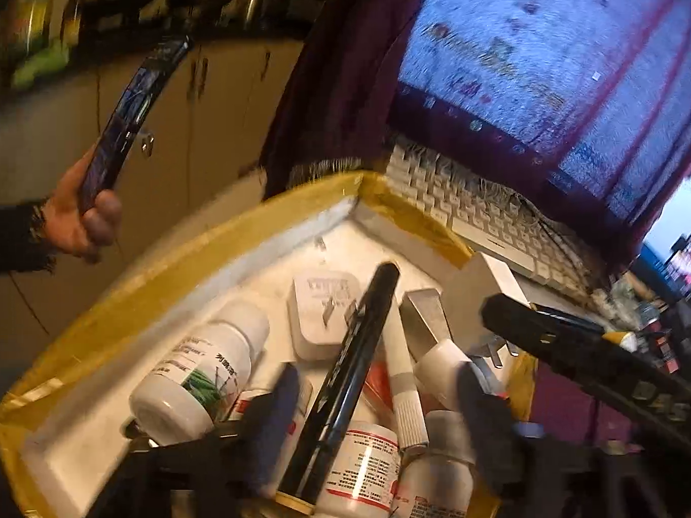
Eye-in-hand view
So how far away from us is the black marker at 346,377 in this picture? 12.9 centimetres.
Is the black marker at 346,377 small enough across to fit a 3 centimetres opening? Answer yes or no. Yes.
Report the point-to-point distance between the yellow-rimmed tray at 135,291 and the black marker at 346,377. 10.1 centimetres.
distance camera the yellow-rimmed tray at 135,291 10.5 centimetres.
